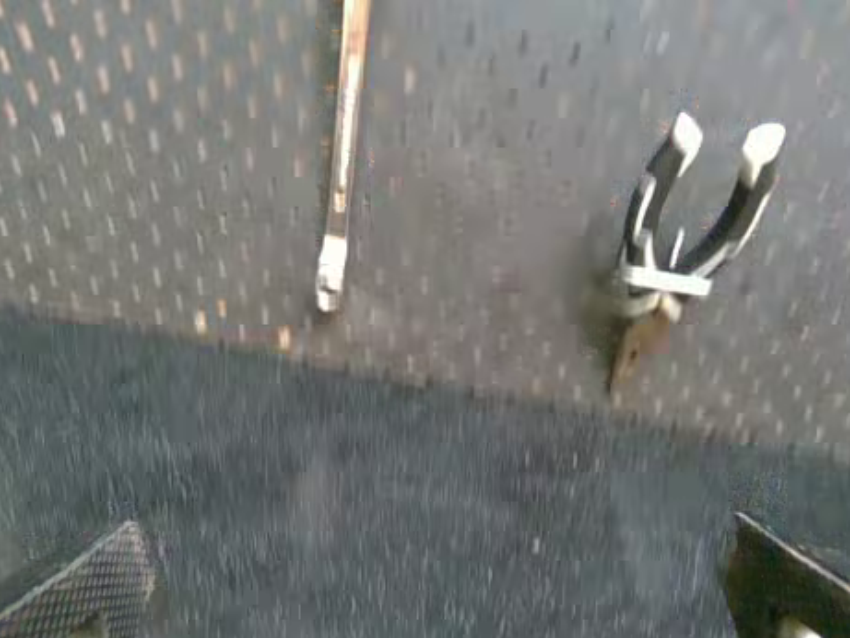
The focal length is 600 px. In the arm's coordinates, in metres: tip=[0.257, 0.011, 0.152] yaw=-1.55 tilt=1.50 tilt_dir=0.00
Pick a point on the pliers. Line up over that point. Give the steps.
Pliers: at (653, 281)
Spot straight below the gripper: below the picture
Offset right in the picture ≈ 0.112 m
Offset up in the picture ≈ 0.215 m
Picture right, in the arm's axes = (cos(yaw), sin(yaw)) = (cos(-1.55), sin(-1.55)) = (0.021, -1.000)
Picture up, in the arm's axes = (-sin(yaw), cos(yaw)) = (1.000, 0.021)
Move = offset right × picture right + offset up × picture up = 0.112 × (0.021, -1.000) + 0.215 × (1.000, 0.021) = (0.217, -0.107) m
Target = tip + move = (0.257, 0.011) + (0.217, -0.107) = (0.474, -0.096) m
Distance to move = √(0.217² + (-0.107)²) = 0.242 m
Lined up before the move (within 0.02 m)? 0.242 ≥ 0.02, so no
